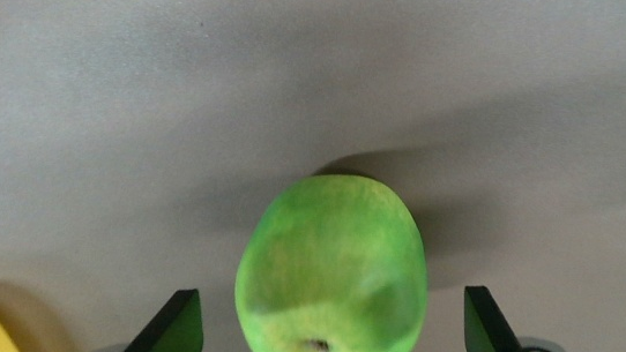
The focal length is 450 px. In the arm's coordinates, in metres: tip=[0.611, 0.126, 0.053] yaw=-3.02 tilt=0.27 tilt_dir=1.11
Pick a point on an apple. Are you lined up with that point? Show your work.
Apple: pixel (330, 284)
Going straight down, the gripper lands at: (333, 296)
Offset right in the picture ~ 0.000 m
Offset up in the picture ~ 0.011 m
Picture right, in the arm's axes = (cos(yaw), sin(yaw)) = (cos(-3.02), sin(-3.02)) = (-0.993, -0.121)
Picture up, in the arm's axes = (-sin(yaw), cos(yaw)) = (0.121, -0.993)
Move = offset right * picture right + offset up * picture up = 0.000 * (-0.993, -0.121) + 0.011 * (0.121, -0.993) = (0.001, -0.011) m
Target = tip + move = (0.611, 0.126) + (0.001, -0.011) = (0.612, 0.115) m
Length of the move = sqrt(0.001**2 + (-0.011)**2) = 0.011 m
Lined up (within 0.02 m)? 0.011 < 0.02, so yes
